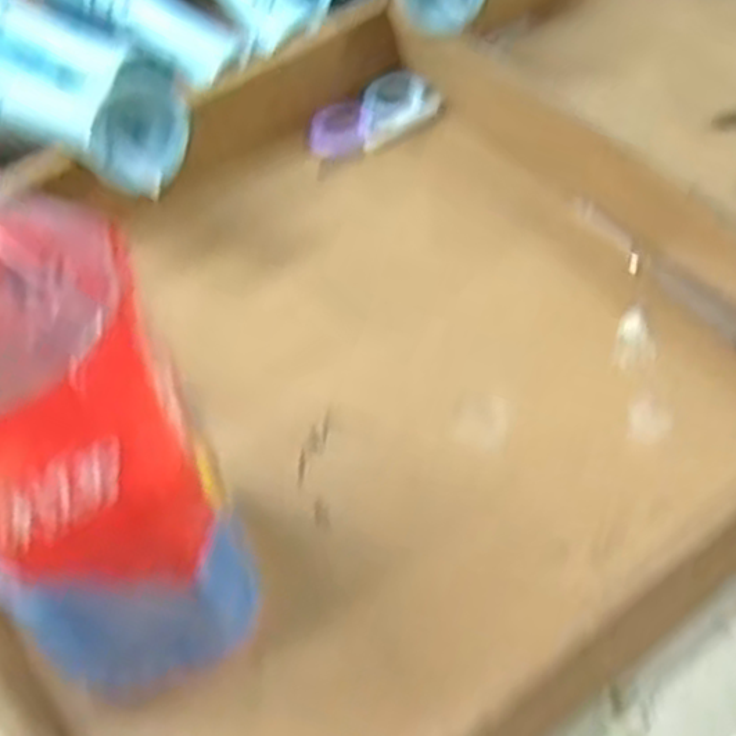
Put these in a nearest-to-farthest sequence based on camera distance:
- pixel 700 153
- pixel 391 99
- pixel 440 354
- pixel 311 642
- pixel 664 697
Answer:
pixel 664 697 → pixel 311 642 → pixel 440 354 → pixel 700 153 → pixel 391 99

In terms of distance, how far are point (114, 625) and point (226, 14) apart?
1.339 feet

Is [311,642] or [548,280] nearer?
[311,642]

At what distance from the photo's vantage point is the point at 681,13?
2.055 ft

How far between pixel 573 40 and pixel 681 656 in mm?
384

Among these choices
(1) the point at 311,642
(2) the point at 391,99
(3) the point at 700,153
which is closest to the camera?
(1) the point at 311,642

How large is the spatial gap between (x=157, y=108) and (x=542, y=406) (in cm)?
23.2

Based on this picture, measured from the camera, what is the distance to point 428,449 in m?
0.468

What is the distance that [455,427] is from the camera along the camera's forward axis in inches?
18.69

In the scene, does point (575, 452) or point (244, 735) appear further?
point (575, 452)

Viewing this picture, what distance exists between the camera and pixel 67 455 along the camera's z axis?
0.314 meters

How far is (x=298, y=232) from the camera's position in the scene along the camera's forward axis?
56.6cm

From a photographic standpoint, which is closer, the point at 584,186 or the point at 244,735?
the point at 244,735

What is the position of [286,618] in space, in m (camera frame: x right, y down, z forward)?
(-0.030, 0.097, 0.427)

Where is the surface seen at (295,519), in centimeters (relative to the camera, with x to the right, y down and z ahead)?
(-2.9, 6.2, 45.2)

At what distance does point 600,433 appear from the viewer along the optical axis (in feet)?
1.499

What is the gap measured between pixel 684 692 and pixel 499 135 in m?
0.333

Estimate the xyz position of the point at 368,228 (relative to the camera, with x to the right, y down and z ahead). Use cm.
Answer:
(0.1, -7.5, 57.1)

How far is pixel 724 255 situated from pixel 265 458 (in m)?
0.226

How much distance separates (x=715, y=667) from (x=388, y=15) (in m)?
0.400

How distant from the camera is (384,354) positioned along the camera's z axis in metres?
0.510

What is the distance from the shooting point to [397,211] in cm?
57.8

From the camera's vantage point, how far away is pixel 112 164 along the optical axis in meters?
0.510
